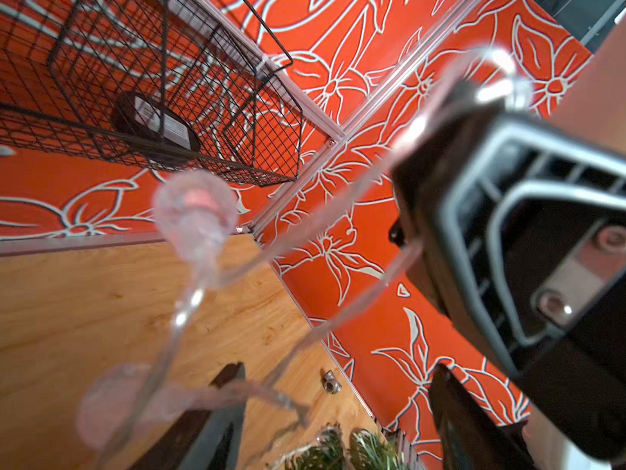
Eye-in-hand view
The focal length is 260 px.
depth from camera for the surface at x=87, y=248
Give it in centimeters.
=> ~48.1cm
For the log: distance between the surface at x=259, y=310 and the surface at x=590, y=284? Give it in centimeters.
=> ~65.1cm
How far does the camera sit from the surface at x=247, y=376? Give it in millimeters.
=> ~530mm
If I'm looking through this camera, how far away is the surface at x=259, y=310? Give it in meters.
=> ~0.662m
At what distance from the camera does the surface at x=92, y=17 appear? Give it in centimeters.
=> ~27.7cm
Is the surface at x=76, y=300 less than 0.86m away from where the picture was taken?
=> yep
